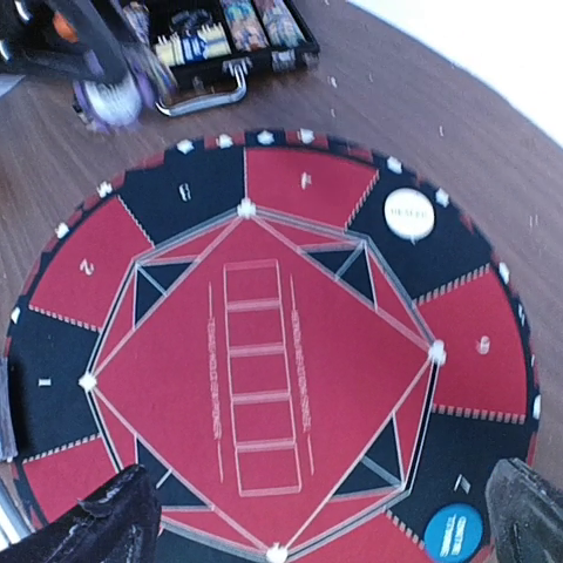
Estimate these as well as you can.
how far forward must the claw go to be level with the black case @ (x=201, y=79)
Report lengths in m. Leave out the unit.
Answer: 0.399
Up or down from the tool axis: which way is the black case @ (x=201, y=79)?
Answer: up
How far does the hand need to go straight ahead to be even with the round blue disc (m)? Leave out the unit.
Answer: 0.091
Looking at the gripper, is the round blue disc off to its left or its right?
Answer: right
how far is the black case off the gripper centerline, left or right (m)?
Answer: 0.134 left
